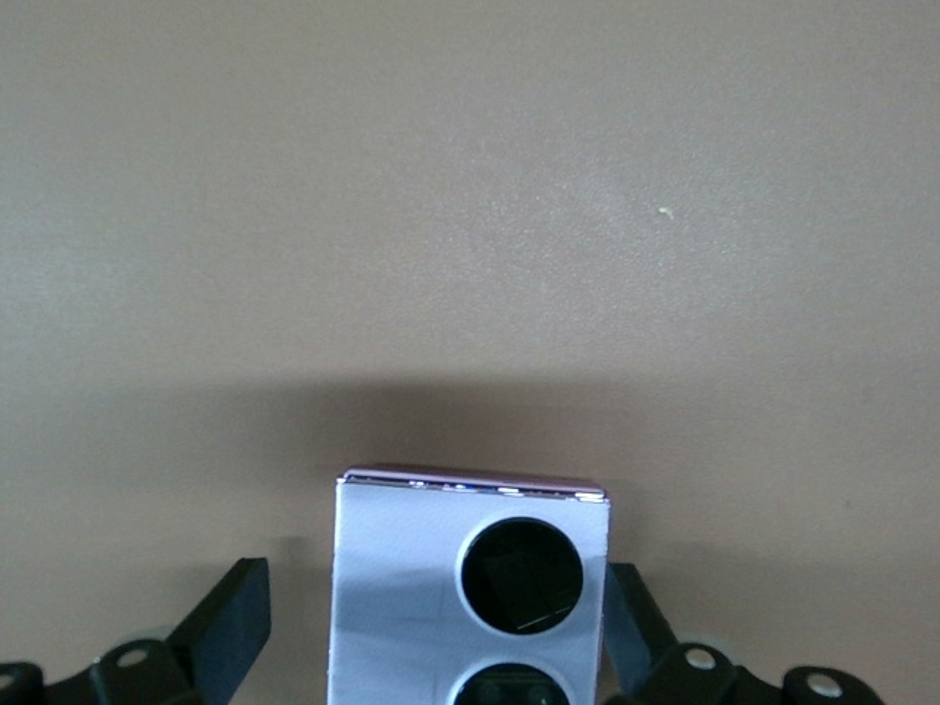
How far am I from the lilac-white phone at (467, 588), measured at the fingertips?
Close to 1.6 centimeters.
